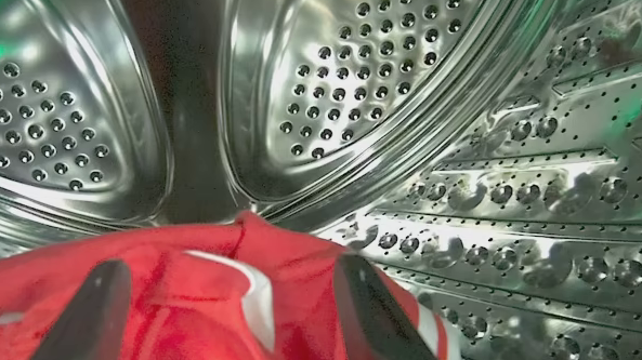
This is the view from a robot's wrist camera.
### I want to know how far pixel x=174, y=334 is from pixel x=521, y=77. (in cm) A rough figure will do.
The vector from pixel x=174, y=334 to pixel x=521, y=77 has a length of 32 centimeters.

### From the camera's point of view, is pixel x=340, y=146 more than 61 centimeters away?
No

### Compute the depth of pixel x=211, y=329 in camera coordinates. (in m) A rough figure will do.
Measured from the camera, pixel x=211, y=329 is 0.12 meters away.

